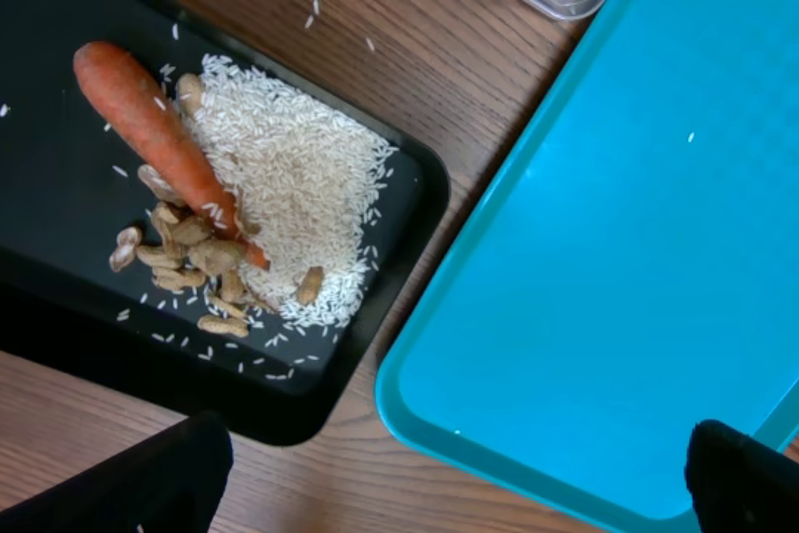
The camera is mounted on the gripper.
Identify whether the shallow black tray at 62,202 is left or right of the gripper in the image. left
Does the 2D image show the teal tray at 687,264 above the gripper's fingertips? yes
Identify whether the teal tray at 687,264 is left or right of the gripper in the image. right
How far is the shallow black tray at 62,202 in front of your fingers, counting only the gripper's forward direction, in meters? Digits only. 0.168
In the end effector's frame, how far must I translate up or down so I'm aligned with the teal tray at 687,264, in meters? down by 0.064
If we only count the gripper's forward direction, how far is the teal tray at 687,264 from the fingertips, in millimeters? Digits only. 213
